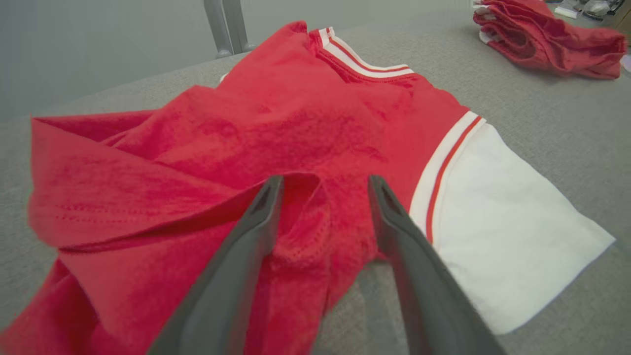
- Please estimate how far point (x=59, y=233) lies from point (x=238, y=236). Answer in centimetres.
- Around 7.9 cm
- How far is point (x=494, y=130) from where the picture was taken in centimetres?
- Around 19.5 cm
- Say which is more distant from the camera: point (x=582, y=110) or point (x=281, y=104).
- Point (x=582, y=110)
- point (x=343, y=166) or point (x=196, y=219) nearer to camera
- Point (x=196, y=219)
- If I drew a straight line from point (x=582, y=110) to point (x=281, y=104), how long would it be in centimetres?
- Around 31.4 cm
